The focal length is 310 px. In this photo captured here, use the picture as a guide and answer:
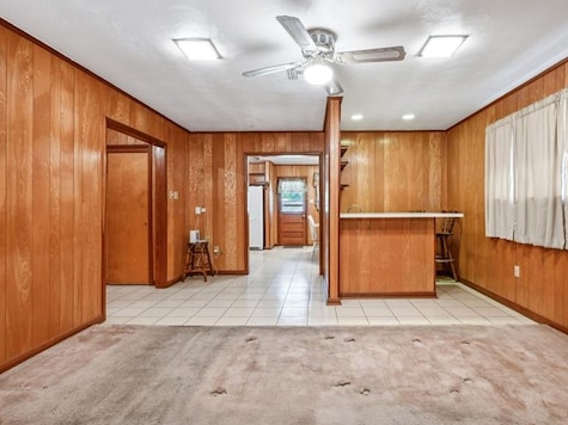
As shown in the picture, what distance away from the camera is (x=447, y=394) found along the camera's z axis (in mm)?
1863

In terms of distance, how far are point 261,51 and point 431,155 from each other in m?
3.84

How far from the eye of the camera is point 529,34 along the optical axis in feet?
7.47

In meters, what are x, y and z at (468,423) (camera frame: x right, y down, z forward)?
(1.01, 1.14, 1.61)

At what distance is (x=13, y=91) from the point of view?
8.22ft

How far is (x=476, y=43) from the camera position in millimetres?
2447

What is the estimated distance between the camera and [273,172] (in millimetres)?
9387

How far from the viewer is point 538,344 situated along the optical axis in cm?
246

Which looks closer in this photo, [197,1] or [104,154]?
[197,1]

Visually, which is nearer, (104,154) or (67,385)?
(67,385)

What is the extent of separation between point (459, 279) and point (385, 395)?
12.0 ft

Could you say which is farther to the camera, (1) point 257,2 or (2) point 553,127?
(2) point 553,127

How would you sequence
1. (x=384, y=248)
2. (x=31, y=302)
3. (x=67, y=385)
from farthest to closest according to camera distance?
(x=384, y=248) > (x=31, y=302) > (x=67, y=385)

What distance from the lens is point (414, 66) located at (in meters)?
2.91

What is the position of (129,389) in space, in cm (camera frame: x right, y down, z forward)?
(-99, 115, 210)

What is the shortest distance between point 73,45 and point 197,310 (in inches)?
111

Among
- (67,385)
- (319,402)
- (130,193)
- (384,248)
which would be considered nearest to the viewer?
(319,402)

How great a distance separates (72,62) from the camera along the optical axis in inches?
119

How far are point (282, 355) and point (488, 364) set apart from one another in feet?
5.08

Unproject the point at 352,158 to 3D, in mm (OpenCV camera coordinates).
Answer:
(1253, -979, 5455)

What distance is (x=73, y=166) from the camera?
3.06 meters

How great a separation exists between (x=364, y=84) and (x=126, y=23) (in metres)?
2.30

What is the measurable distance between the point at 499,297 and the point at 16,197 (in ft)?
16.4
